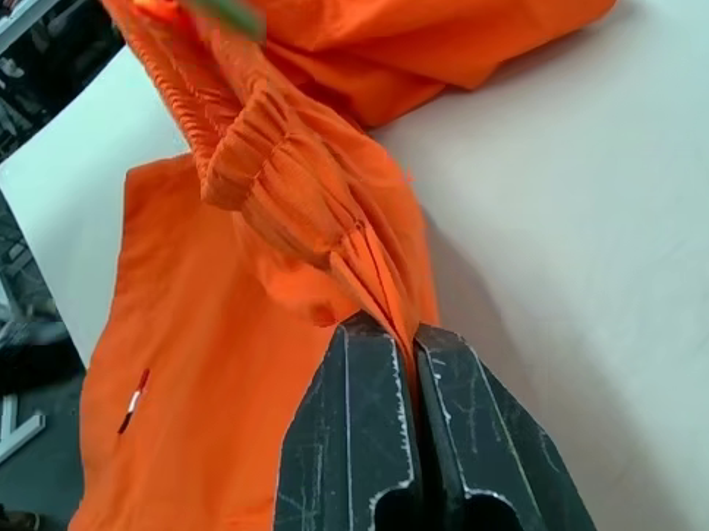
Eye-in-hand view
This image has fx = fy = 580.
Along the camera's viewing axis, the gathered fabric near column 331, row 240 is 0.102 metres out.
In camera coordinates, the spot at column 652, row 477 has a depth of 0.144 metres.
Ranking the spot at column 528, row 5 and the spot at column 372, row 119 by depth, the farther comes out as the spot at column 372, row 119.
